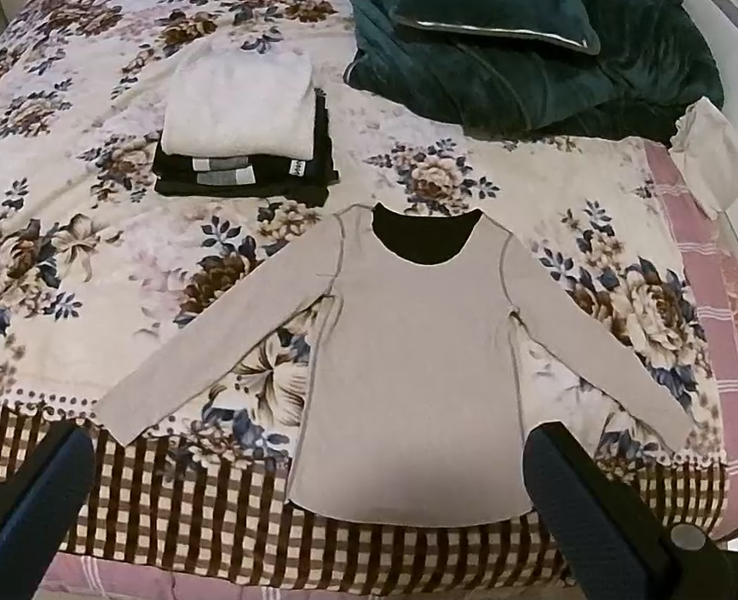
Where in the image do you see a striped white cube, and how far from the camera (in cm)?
Not found.
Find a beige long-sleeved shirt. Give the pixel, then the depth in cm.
(412, 367), 71.0 centimetres
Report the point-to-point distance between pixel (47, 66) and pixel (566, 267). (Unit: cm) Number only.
121.0
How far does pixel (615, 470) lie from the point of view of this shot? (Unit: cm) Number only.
65.8
